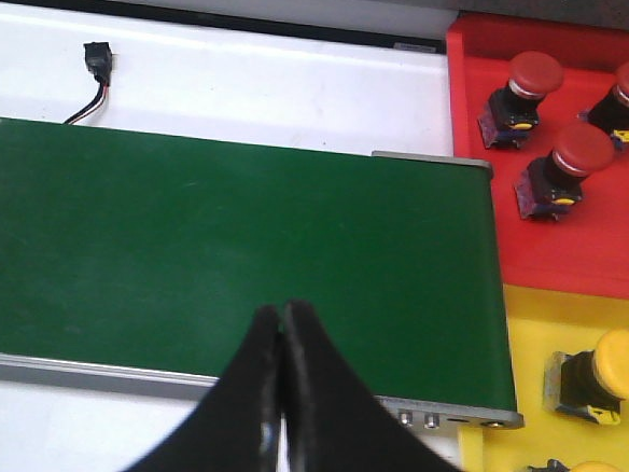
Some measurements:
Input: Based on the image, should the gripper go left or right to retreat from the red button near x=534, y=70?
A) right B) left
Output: B
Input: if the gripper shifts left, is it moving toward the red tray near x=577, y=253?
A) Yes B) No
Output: B
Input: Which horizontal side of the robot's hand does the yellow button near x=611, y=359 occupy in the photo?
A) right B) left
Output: A
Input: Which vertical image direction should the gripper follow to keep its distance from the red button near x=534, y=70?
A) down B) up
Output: A
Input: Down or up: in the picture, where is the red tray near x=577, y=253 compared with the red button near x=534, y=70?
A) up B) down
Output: B
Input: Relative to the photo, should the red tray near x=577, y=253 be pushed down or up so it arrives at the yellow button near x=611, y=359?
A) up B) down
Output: B
